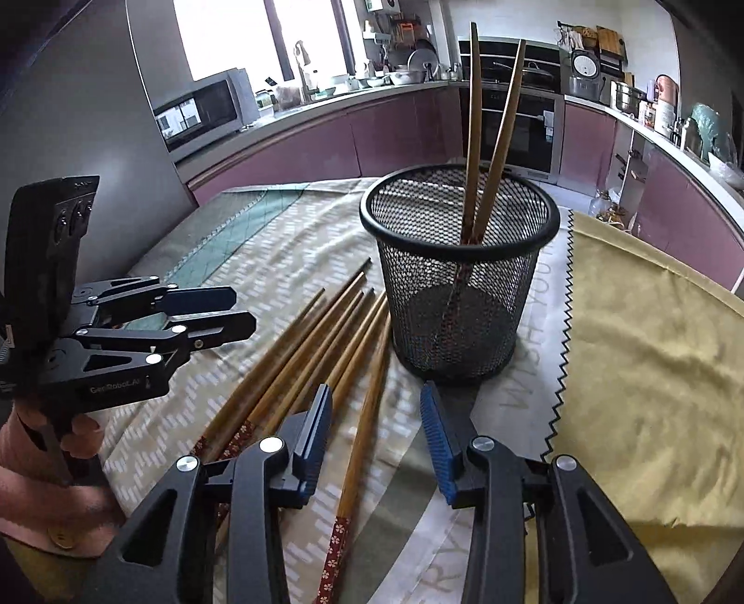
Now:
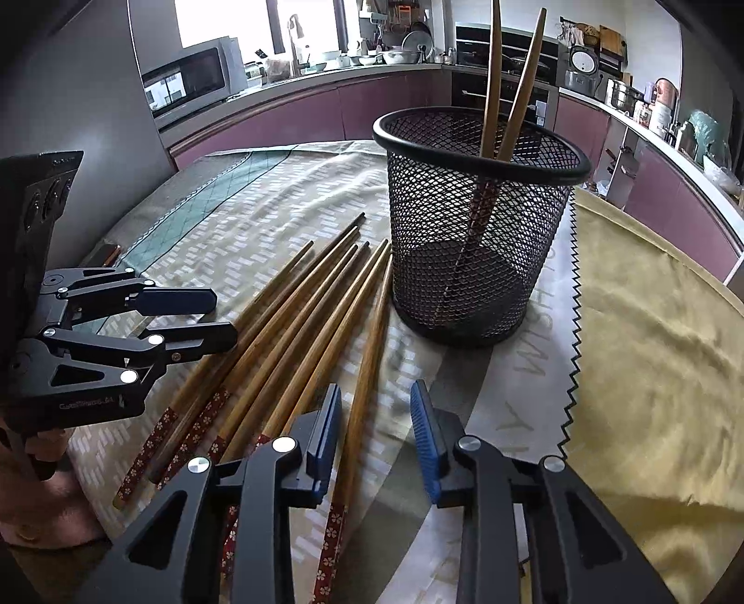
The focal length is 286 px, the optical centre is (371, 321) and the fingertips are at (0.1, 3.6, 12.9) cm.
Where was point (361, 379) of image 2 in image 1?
[364, 414]
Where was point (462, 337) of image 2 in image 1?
[452, 377]
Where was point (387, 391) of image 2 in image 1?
[384, 426]
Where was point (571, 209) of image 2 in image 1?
[568, 237]
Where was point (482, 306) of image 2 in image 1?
[470, 349]
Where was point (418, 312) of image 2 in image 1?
[413, 357]
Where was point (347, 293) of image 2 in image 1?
[354, 338]
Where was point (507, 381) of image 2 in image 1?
[491, 416]
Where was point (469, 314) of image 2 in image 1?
[458, 356]
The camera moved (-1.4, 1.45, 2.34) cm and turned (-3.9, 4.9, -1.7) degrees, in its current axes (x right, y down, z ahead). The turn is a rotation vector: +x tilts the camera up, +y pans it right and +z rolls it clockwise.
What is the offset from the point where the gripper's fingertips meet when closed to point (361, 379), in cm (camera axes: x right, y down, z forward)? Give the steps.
Same point in image 1: (364, 414)
Lens distortion: small
With the camera's turn undone = (364, 414) rotated by (3.9, -4.9, 1.7) degrees = (337, 393)
Shift in x = 337 − 361 = -24 px
Pixels from centre = 337 − 371 = -34 px
Depth = (focal length × move right − pixels from centre × move ahead) / shift = (286 × (-1.4) − (-34) × 2.34) / (-24) = (-400.4 − (-79.56)) / (-24) = -320.84 / (-24) = 13.4 cm
Right of the camera = (x − centre x) × depth / focal length = (361 − 371) × 13.4 / 286 = -0.5 cm
Down from the camera = (y − centre y) × depth / focal length = (379 − 321) × 13.4 / 286 = 2.7 cm
From the fingertips = (right, down, depth) − fingertips = (-0.5, 2.7, 13.4) − (0.1, 3.6, 12.9) = (-0.6, -0.9, 0.5) cm
Between the fingers? maybe
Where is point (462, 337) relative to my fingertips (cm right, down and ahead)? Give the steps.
Same point in image 1: (452, 377)
Lens distortion: small
With the camera's turn undone = (452, 377) rotated by (3.9, -4.9, 1.7) degrees = (424, 358)
Shift in x = 424 − 462 = -38 px
Pixels from centre = 424 − 371 = 53 px
Depth = (focal length × move right − pixels from centre × move ahead) / shift = (286 × (-1.4) − 53 × 2.34) / (-38) = (-400.4 − 124.02) / (-38) = -524.42 / (-38) = 13.8 cm
Right of the camera = (x − centre x) × depth / focal length = (462 − 371) × 13.8 / 286 = 4.4 cm
Down from the camera = (y − centre y) × depth / focal length = (337 − 321) × 13.8 / 286 = 0.8 cm
From the fingertips = (right, down, depth) − fingertips = (4.4, 0.8, 13.8) − (0.1, 3.6, 12.9) = (4.3, -2.8, 0.9) cm
Between the fingers? no
